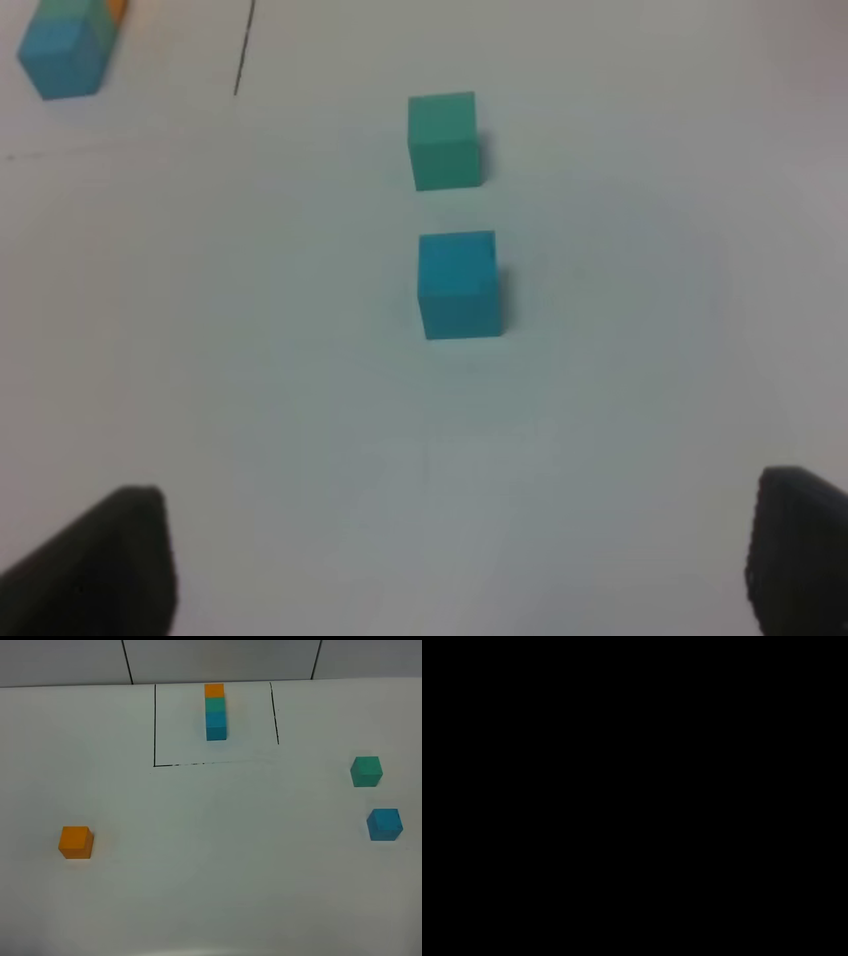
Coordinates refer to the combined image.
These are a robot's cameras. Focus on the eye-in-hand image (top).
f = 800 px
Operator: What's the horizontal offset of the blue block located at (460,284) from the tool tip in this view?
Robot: 0.021 m to the right
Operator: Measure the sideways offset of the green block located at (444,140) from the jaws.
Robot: 0.017 m to the right
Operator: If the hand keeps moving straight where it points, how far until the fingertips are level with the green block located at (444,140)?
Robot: 0.341 m
